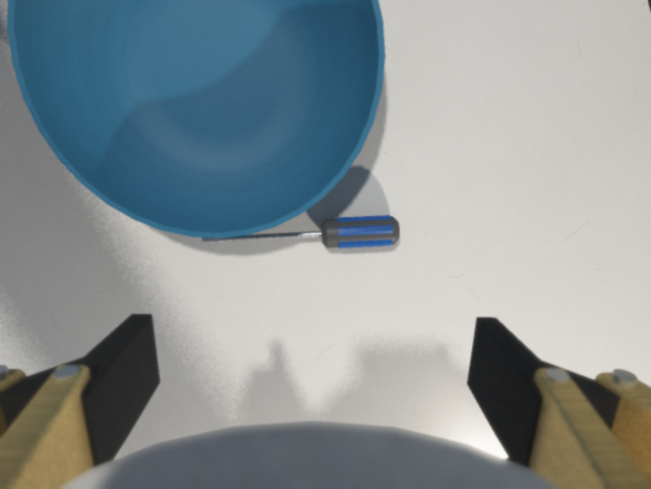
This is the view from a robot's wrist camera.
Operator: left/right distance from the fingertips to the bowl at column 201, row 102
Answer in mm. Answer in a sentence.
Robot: The side-to-side move that centers the gripper on the bowl is 64 millimeters left.
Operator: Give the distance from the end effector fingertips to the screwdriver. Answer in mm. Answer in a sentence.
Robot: The gap from the gripper tips to the screwdriver is around 122 millimeters.
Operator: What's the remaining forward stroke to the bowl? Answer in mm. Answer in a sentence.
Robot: The remaining forward travel before the fingers are even with the bowl is 135 millimeters.
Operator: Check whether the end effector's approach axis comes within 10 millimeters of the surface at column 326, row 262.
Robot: No
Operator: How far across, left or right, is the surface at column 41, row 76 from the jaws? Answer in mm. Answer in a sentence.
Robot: The side-to-side move that centers the gripper on the surface at column 41, row 76 is 133 millimeters left.
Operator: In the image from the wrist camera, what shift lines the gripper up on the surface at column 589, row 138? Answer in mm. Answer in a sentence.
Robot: In the wrist camera view, aligning the jaws with the surface at column 589, row 138 takes a move of 165 millimeters right and 55 millimeters up.
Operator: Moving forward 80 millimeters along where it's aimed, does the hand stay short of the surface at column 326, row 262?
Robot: Yes
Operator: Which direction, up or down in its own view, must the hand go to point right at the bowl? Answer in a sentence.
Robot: To line up on the bowl, the camera view shows the gripper should go up.
